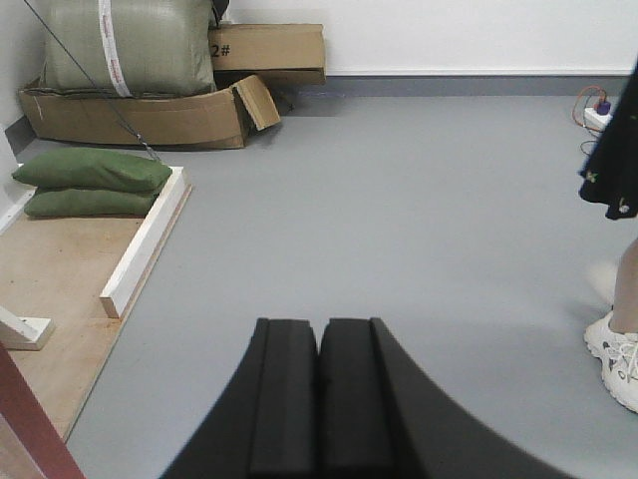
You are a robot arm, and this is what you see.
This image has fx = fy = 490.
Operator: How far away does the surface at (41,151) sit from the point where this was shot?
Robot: 218.2cm
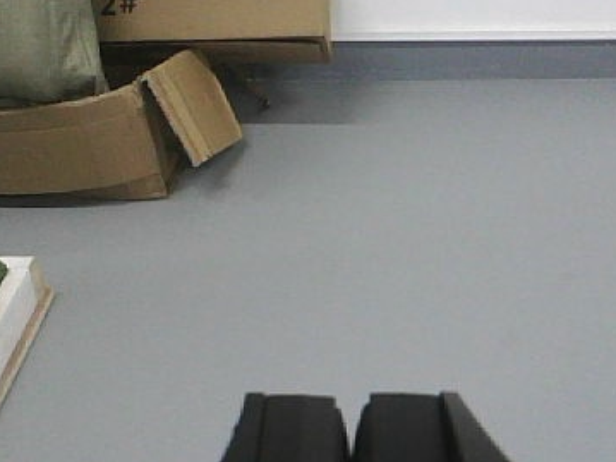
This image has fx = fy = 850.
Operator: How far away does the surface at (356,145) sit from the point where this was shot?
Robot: 197.6cm
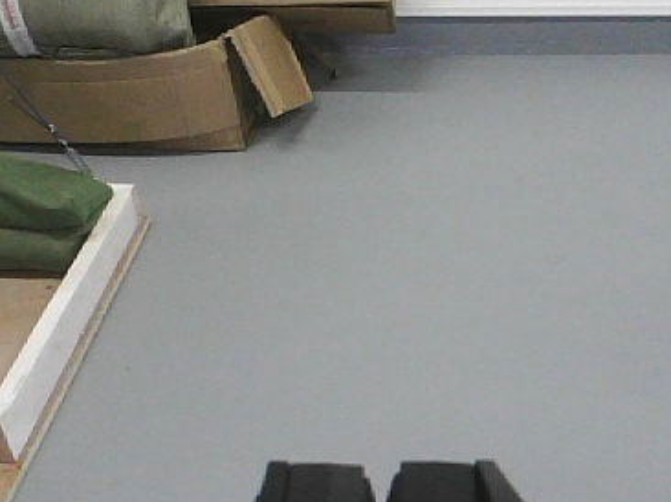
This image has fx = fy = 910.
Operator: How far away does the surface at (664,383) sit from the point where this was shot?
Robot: 143.1cm
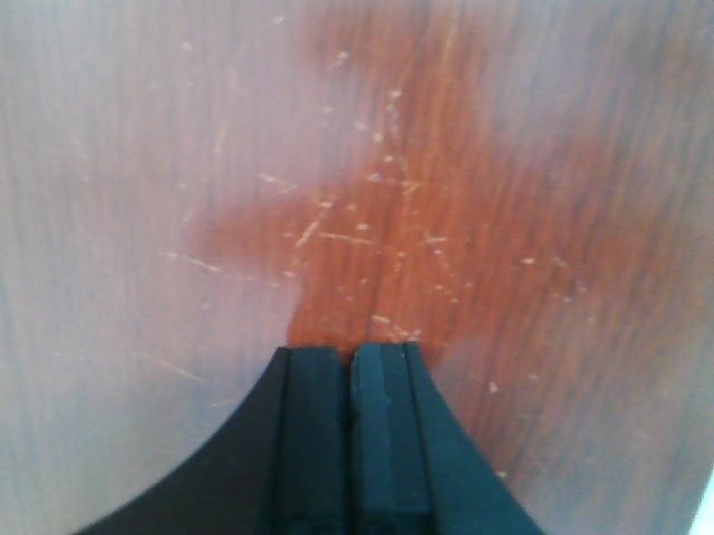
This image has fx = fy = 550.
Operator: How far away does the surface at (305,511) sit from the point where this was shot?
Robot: 7.0cm
